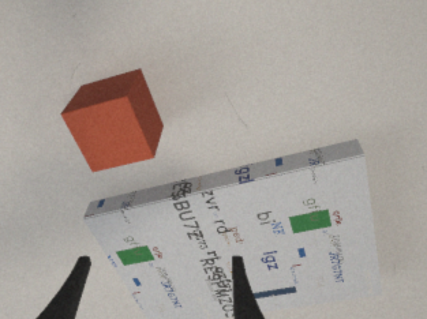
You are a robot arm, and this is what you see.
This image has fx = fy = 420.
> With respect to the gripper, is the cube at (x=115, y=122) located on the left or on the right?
left
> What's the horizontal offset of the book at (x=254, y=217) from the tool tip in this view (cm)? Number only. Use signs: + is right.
4.8
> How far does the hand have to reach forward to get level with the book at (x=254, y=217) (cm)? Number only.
10.5
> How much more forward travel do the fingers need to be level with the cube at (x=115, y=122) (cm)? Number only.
8.7
